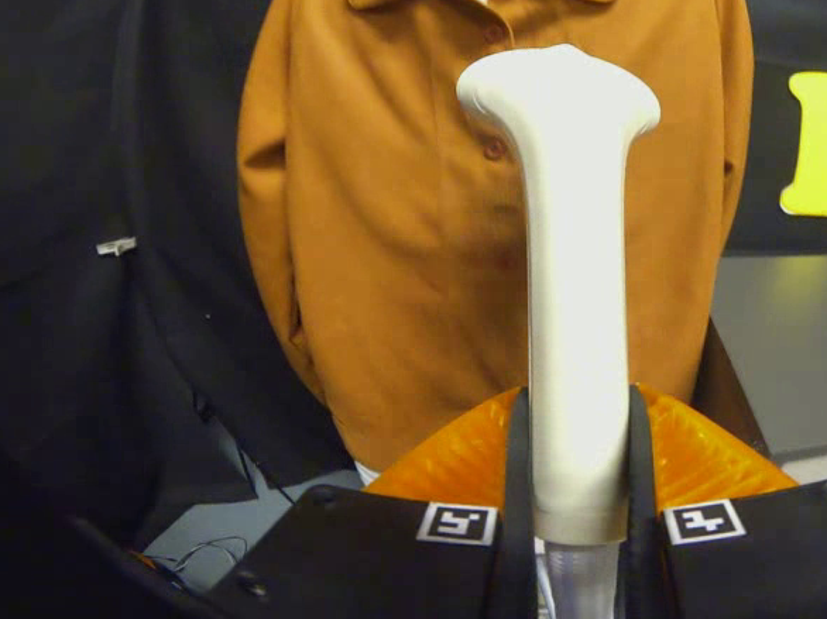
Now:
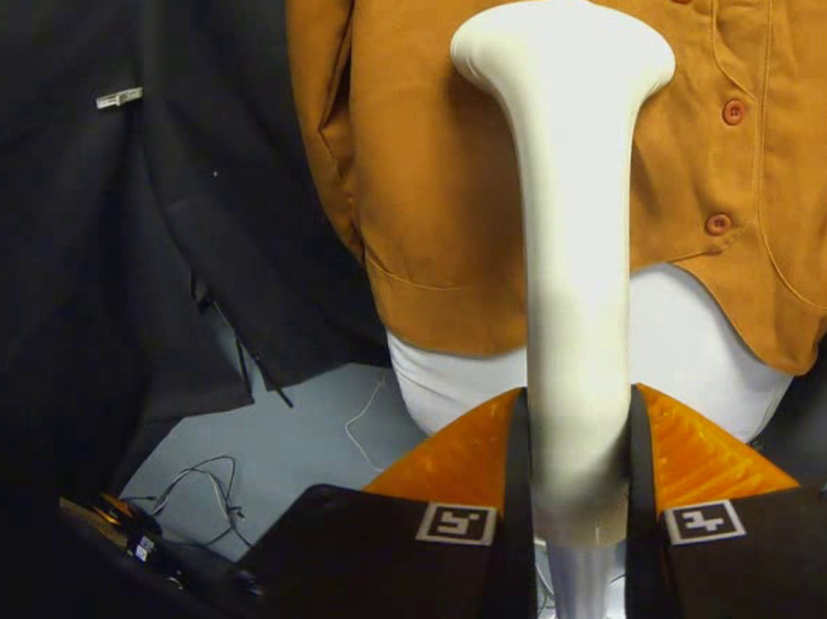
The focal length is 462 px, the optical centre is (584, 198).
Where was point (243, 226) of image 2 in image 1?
[235, 356]
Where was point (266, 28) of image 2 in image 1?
[238, 196]
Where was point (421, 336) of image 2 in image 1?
[376, 466]
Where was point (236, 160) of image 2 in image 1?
[224, 302]
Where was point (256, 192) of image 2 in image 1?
[244, 329]
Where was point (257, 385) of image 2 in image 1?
[259, 484]
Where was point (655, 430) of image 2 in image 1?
on the gripper
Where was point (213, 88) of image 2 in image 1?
[199, 241]
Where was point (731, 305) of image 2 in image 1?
hidden
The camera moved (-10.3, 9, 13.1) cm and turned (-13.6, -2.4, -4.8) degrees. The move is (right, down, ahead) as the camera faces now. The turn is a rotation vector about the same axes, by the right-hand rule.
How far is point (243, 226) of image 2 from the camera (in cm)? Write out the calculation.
Match in image 1: (235, 356)
Lens distortion: too large to triangulate
Depth ≈ 79.0 cm
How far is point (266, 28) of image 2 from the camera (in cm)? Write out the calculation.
Match in image 1: (238, 196)
Lens distortion: too large to triangulate
Depth ≈ 56.8 cm
